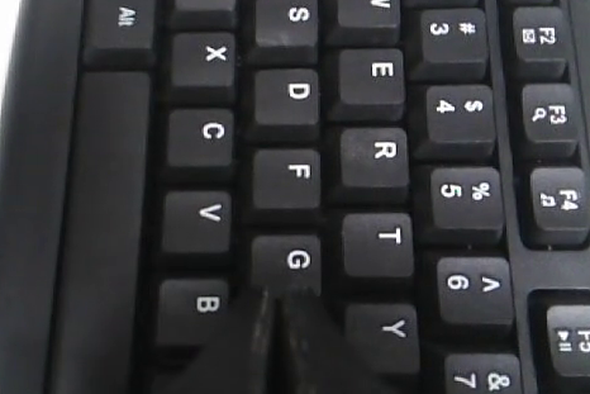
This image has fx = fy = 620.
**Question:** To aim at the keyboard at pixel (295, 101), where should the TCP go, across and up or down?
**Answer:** Jog 0.5 centimeters right and 4.3 centimeters up.

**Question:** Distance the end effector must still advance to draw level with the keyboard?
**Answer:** 3.6 centimeters in the pointing direction.

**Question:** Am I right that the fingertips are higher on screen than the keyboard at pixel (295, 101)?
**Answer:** No.

